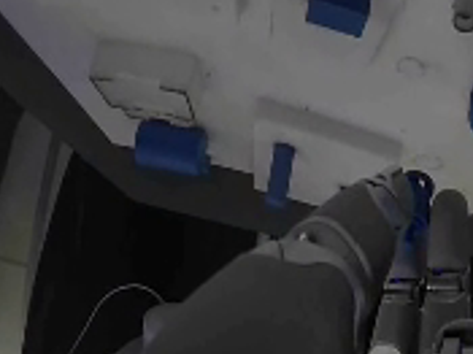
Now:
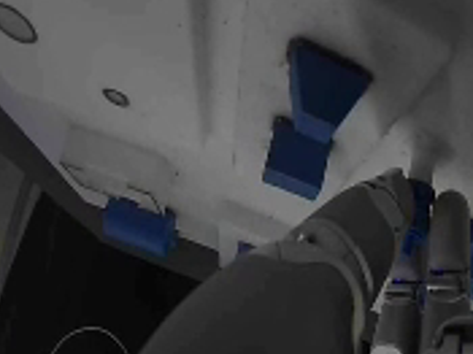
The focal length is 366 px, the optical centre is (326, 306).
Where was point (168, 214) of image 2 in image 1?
[201, 133]
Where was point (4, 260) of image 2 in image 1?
[35, 245]
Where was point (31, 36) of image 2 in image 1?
out of view
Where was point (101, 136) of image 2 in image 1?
[130, 43]
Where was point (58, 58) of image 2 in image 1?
out of view
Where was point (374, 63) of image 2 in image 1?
out of view
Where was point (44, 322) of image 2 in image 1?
[80, 298]
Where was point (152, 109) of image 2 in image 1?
out of view
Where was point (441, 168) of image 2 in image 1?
out of view
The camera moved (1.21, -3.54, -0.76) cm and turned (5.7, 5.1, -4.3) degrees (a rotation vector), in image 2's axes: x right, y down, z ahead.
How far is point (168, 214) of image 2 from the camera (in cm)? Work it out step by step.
Same point in image 1: (201, 133)
Lens distortion: too large to triangulate
Depth ≈ 29.9 cm
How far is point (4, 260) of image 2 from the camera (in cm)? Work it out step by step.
Same point in image 1: (35, 245)
Lens distortion: too large to triangulate
Depth ≈ 134.6 cm
